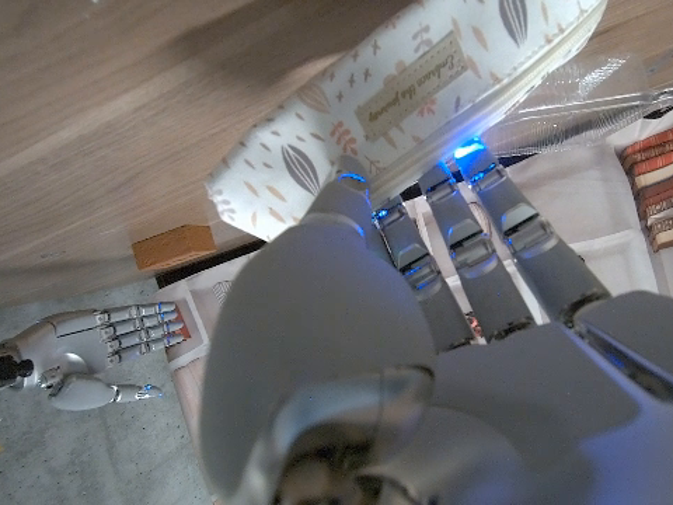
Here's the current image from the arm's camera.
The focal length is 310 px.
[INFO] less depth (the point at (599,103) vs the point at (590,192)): The point at (599,103)
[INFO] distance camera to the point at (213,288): 91.8 centimetres
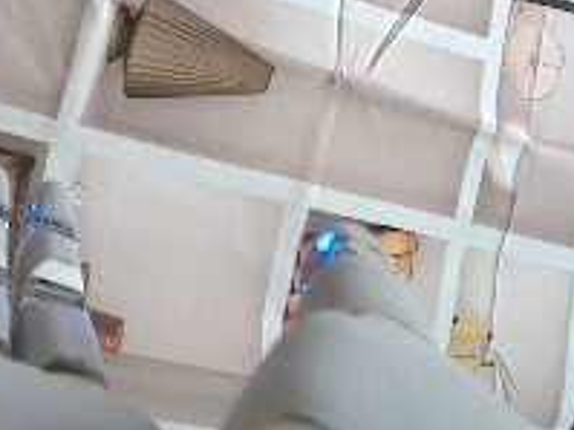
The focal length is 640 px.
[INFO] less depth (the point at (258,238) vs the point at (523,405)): The point at (258,238)
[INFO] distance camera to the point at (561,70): 66.9 centimetres
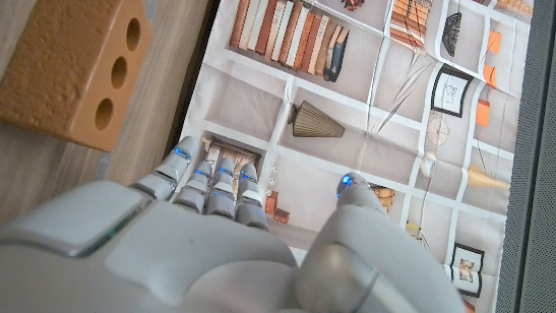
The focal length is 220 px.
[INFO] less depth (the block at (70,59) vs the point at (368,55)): The block at (70,59)
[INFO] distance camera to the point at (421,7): 60.6 centimetres
